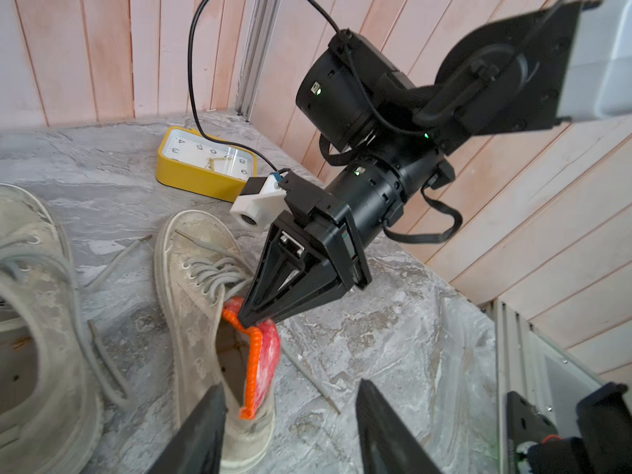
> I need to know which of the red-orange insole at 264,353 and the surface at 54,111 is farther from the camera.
the surface at 54,111
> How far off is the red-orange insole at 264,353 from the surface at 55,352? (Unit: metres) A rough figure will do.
0.13 m
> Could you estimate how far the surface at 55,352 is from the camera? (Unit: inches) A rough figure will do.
6 in
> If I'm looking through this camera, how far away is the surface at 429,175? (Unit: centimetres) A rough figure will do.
22 cm
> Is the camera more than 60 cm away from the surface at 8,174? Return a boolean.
false
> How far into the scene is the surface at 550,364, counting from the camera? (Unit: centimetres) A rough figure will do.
50 cm
